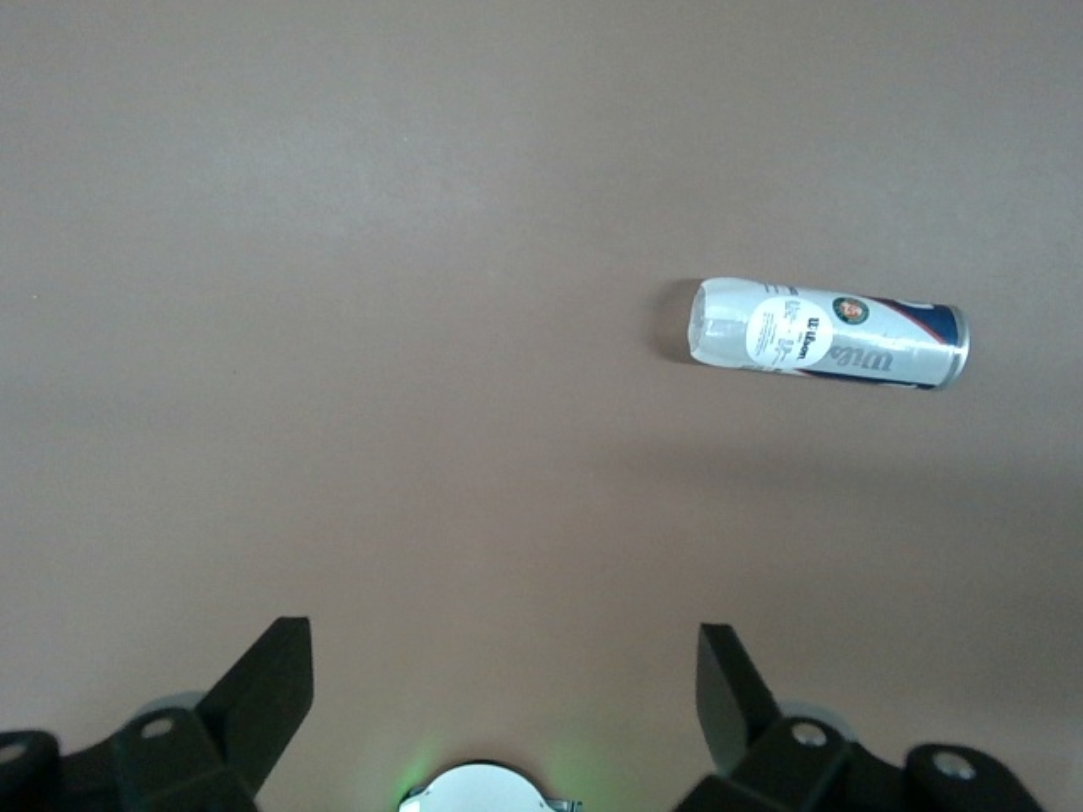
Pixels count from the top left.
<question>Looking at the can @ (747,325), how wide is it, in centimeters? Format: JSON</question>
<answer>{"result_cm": 6.9}</answer>
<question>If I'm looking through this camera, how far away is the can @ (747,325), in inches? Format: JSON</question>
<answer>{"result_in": 20.8}</answer>
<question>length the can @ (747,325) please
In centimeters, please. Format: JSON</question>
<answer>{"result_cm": 22.3}</answer>
